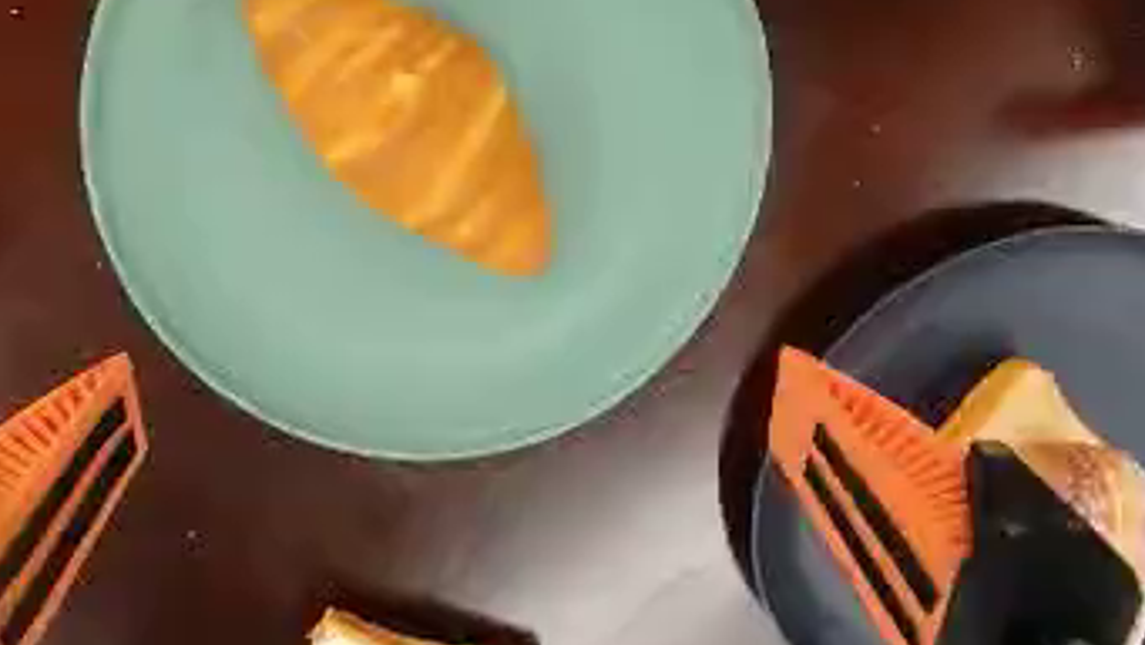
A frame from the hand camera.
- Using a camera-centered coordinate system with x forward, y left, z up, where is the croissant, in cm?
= (26.8, 2.0, 3.8)
